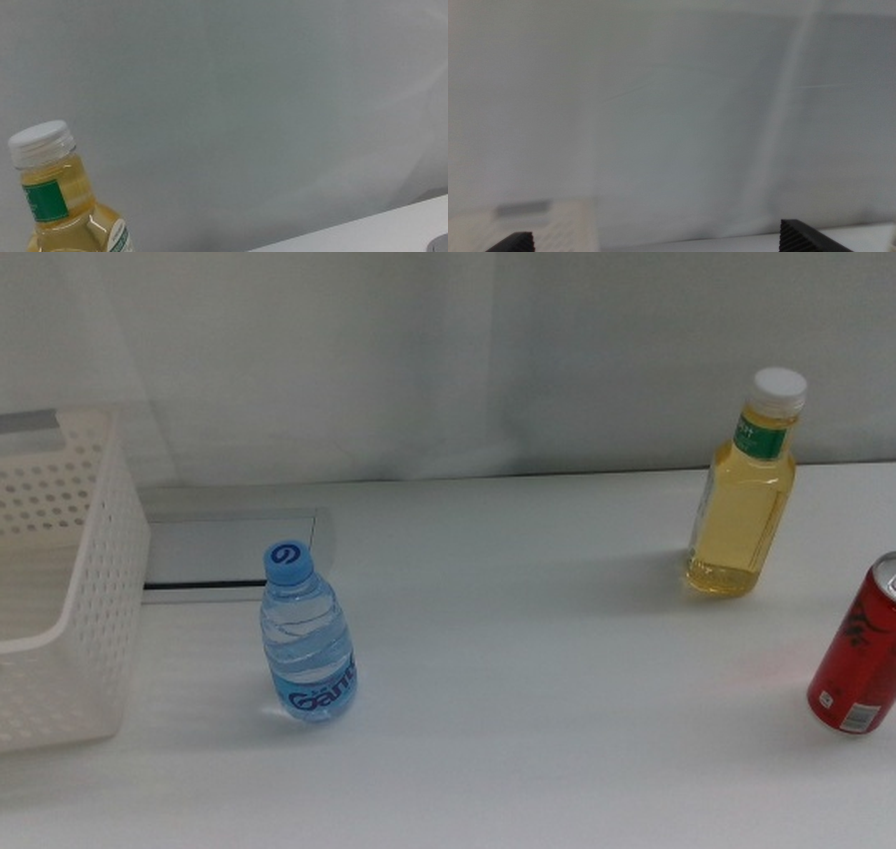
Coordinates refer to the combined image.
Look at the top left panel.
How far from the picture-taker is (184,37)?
58.7 cm

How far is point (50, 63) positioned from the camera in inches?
22.65

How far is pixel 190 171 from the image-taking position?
62.2 cm

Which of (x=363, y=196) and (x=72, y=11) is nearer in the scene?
(x=72, y=11)

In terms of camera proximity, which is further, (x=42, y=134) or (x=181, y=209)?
(x=181, y=209)

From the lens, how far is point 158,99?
59.8cm

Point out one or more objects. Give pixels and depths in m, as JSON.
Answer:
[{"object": "yellow bottle", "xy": [66, 244], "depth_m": 0.404}]

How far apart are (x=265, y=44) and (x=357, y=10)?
0.323 ft

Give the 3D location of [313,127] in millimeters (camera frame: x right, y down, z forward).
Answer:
(91, 1, 634)

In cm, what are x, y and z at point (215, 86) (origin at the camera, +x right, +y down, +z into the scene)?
(-0.8, -3.9, 60.4)

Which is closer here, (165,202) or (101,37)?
(101,37)

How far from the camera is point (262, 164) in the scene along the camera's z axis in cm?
63.3

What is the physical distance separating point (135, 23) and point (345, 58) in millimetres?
210

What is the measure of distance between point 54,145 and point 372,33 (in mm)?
361

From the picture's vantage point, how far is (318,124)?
63.4cm

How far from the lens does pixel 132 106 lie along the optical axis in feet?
1.956

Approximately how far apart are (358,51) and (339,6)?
0.051 m

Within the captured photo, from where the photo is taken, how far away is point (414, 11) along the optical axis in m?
0.628
